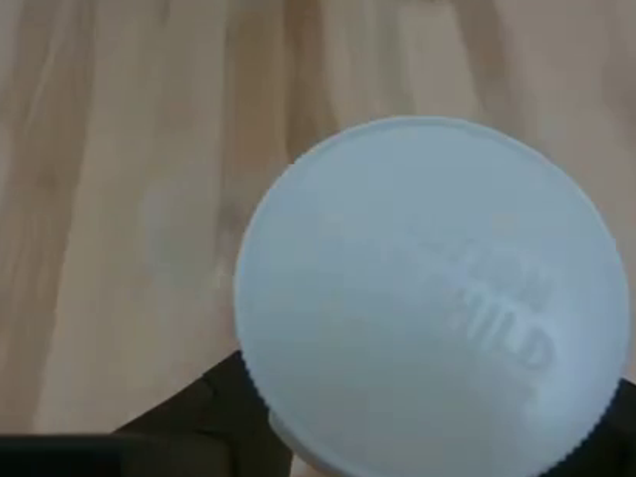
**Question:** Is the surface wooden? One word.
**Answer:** Yes

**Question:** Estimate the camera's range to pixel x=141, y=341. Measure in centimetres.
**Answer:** 27.2 cm

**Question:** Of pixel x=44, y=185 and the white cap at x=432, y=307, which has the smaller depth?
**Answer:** the white cap at x=432, y=307

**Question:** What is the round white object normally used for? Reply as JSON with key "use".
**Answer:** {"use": "closing a bottle or jar"}

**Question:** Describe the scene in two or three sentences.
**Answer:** A round white lid with ridged edges and faint raised lettering fills much of the view, seen from above. Behind it is a wooden surface with light and darker brown strips. Dark parts, likely of the gripper, show along the bottom of the photo.

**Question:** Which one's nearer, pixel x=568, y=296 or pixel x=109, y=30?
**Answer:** pixel x=568, y=296

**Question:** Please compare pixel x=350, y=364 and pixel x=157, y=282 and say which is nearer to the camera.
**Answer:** pixel x=350, y=364

